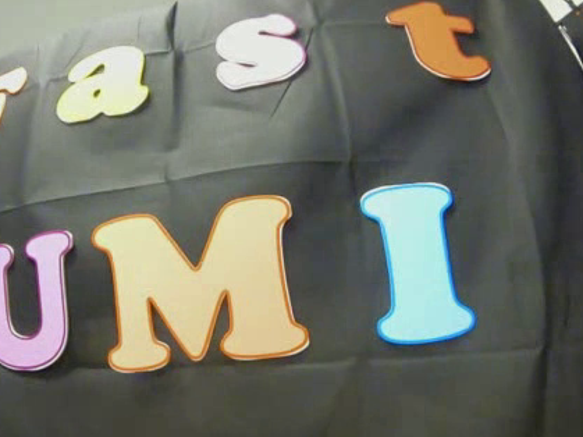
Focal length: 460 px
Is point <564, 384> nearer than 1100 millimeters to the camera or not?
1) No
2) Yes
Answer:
2) Yes
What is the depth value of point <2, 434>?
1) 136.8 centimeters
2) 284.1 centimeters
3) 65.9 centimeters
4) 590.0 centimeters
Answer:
3) 65.9 centimeters
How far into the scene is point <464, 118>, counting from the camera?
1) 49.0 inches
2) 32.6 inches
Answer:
2) 32.6 inches
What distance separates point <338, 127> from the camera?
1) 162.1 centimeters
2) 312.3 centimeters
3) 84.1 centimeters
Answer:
3) 84.1 centimeters
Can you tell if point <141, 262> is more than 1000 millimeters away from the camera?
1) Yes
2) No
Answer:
2) No
